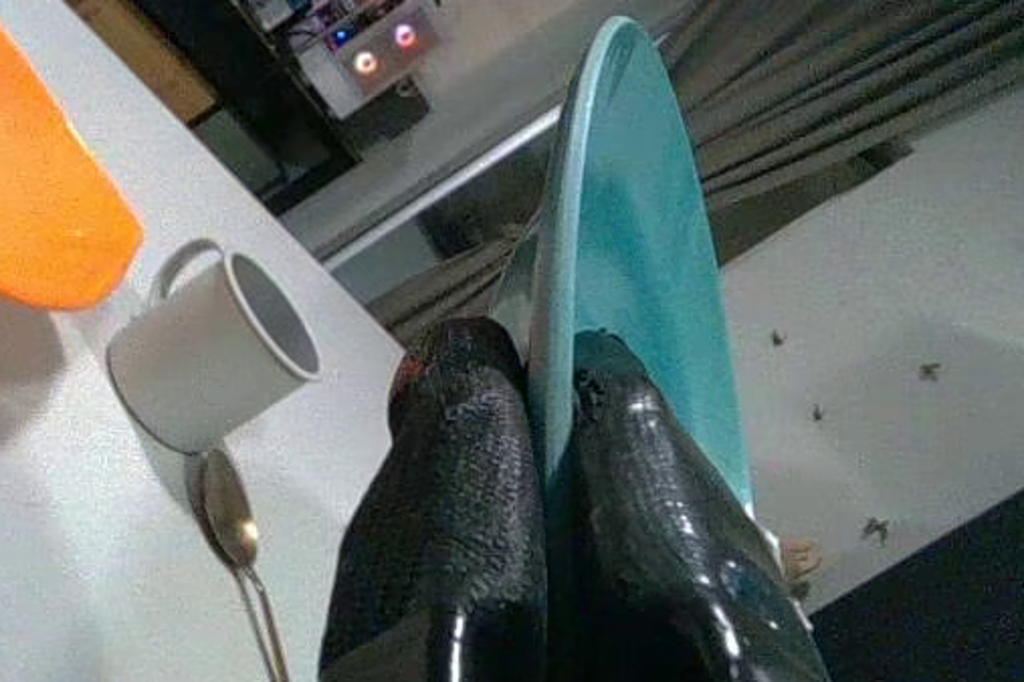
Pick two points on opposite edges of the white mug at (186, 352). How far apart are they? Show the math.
Actual size: about 10.1 cm
Endpoints: (119, 397), (281, 291)
Apparent size = sqrt((281 - 119)^2 + (397 - 291)^2) = 194 px
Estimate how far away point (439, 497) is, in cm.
6.3
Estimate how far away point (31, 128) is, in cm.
36.3
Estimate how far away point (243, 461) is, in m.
0.46
